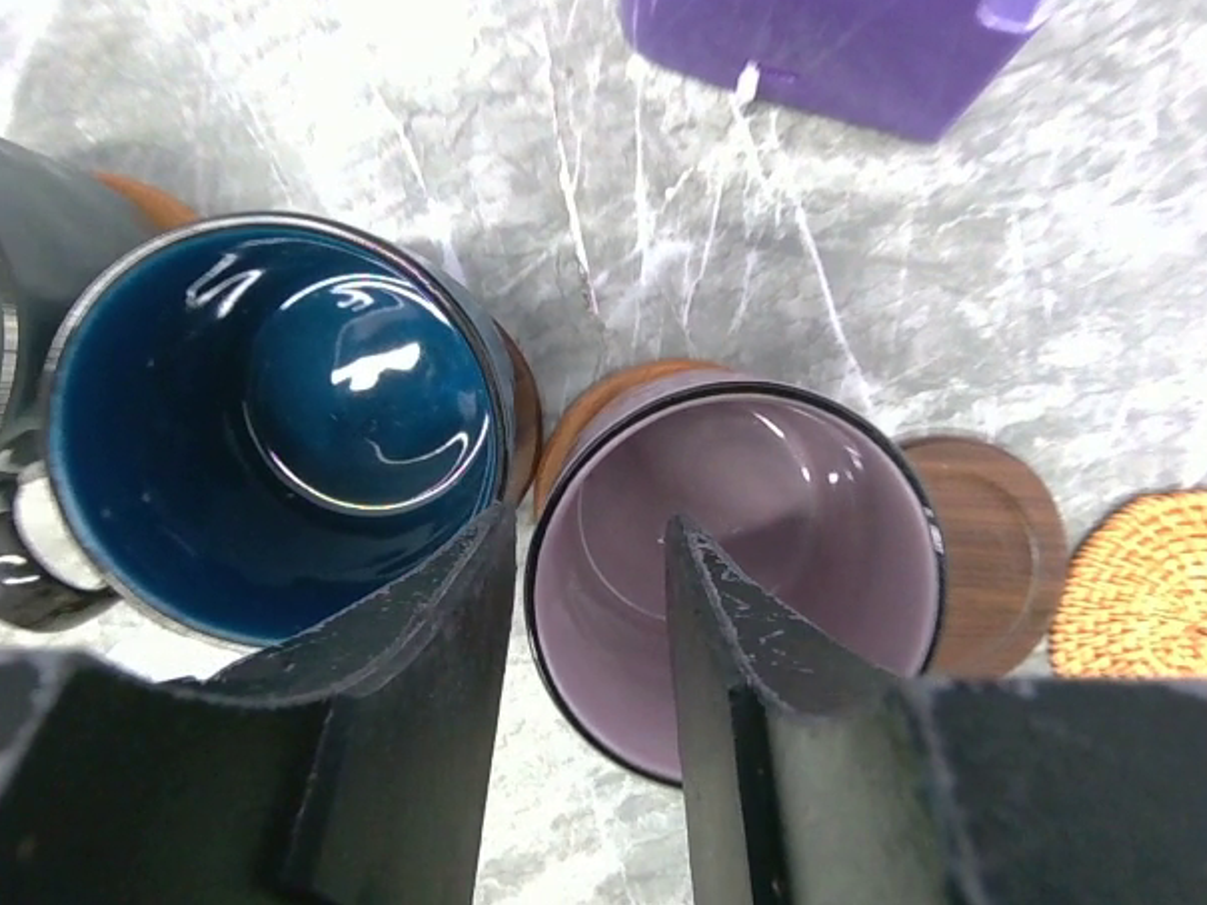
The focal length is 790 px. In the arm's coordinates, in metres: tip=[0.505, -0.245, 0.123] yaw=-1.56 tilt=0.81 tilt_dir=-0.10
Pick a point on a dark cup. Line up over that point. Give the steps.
Dark cup: pixel (24, 252)
Where the gripper would land: (573, 468)
Gap right in the image ≈ -0.108 m
Gap up in the image ≈ 0.052 m
Image right, in the arm's axes = (cos(yaw), sin(yaw)) = (cos(-1.56), sin(-1.56)) = (0.011, -1.000)
Image up, in the arm's axes = (-sin(yaw), cos(yaw)) = (1.000, 0.011)
Move = gap right × image right + gap up × image up = -0.108 × (0.011, -1.000) + 0.052 × (1.000, 0.011) = (0.051, 0.109) m
Goal = tip + move = (0.505, -0.245) + (0.051, 0.109) = (0.556, -0.136) m
Length of the move = √(0.051² + 0.109²) = 0.120 m
Lined up before the move (within 0.02 m)? 0.120 ≥ 0.02, so no
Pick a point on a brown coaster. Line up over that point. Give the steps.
Brown coaster: pixel (610, 382)
Where the gripper would land: (573, 468)
Gap right in the image ≈ 0.011 m
Gap up in the image ≈ 0.027 m
Image right, in the arm's axes = (cos(yaw), sin(yaw)) = (cos(-1.56), sin(-1.56)) = (0.011, -1.000)
Image up, in the arm's axes = (-sin(yaw), cos(yaw)) = (1.000, 0.011)
Move = gap right × image right + gap up × image up = 0.011 × (0.011, -1.000) + 0.027 × (1.000, 0.011) = (0.027, -0.011) m
Goal = tip + move = (0.505, -0.245) + (0.027, -0.011) = (0.532, -0.256) m
Length of the move = √(0.027² + (-0.011)²) = 0.029 m
Lined up before the move (within 0.02 m)? 0.029 ≥ 0.02, so no
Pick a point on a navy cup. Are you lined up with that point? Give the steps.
Navy cup: pixel (276, 430)
Where the gripper would land: (573, 468)
Gap right in the image ≈ -0.086 m
Gap up in the image ≈ 0.013 m
Image right, in the arm's axes = (cos(yaw), sin(yaw)) = (cos(-1.56), sin(-1.56)) = (0.011, -1.000)
Image up, in the arm's axes = (-sin(yaw), cos(yaw)) = (1.000, 0.011)
Move = gap right × image right + gap up × image up = -0.086 × (0.011, -1.000) + 0.013 × (1.000, 0.011) = (0.012, 0.086) m
Goal = tip + move = (0.505, -0.245) + (0.012, 0.086) = (0.517, -0.159) m
Length of the move = √(0.012² + 0.086²) = 0.087 m
Lined up (within 0.02 m)? 0.087 ≥ 0.02, so no
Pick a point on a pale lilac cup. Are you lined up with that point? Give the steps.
Pale lilac cup: pixel (836, 530)
Where the gripper would land: (573, 468)
Gap right in the image ≈ 0.071 m
Gap up in the image ≈ -0.013 m
Image right, in the arm's axes = (cos(yaw), sin(yaw)) = (cos(-1.56), sin(-1.56)) = (0.011, -1.000)
Image up, in the arm's axes = (-sin(yaw), cos(yaw)) = (1.000, 0.011)
Move = gap right × image right + gap up × image up = 0.071 × (0.011, -1.000) + (-0.013) × (1.000, 0.011) = (-0.012, -0.071) m
Goal = tip + move = (0.505, -0.245) + (-0.012, -0.071) = (0.493, -0.316) m
Length of the move = √((-0.012)² + (-0.071)²) = 0.072 m
Lined up (within 0.02 m)? 0.072 ≥ 0.02, so no
